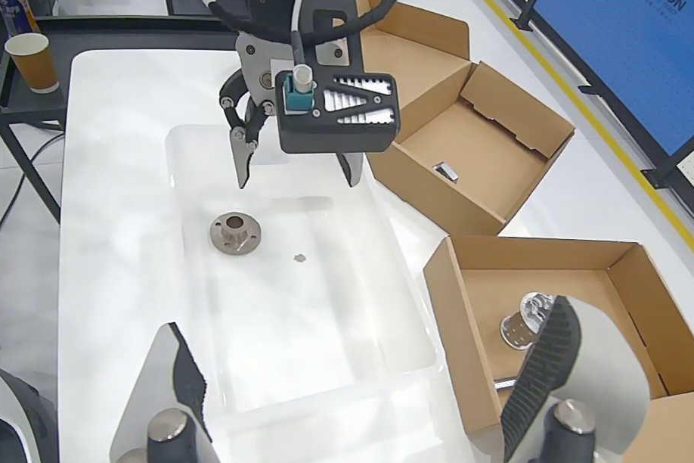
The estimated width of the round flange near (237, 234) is 5.3 cm.
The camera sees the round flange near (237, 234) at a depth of 39.1 cm.
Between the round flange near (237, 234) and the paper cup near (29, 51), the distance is 71.3 cm.
